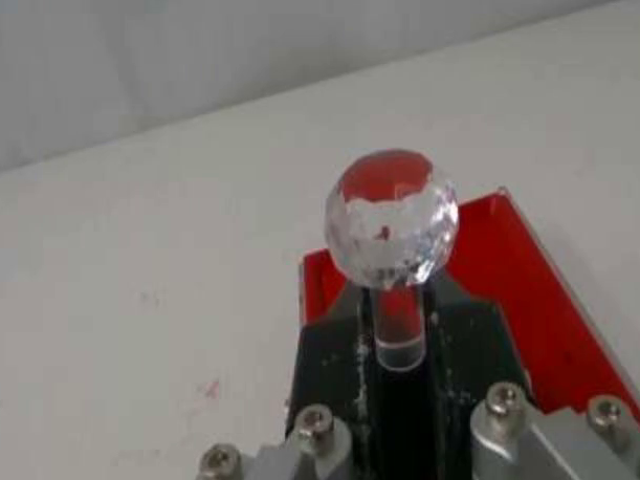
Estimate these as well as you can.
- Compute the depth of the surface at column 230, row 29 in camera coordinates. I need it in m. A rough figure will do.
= 0.37
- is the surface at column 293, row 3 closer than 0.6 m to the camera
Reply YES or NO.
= YES.
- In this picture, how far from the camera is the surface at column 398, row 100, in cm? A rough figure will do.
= 33
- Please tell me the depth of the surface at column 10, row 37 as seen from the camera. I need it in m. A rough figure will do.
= 0.38
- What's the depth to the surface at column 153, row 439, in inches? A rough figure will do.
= 8
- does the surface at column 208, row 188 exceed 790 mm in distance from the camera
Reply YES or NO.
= NO.
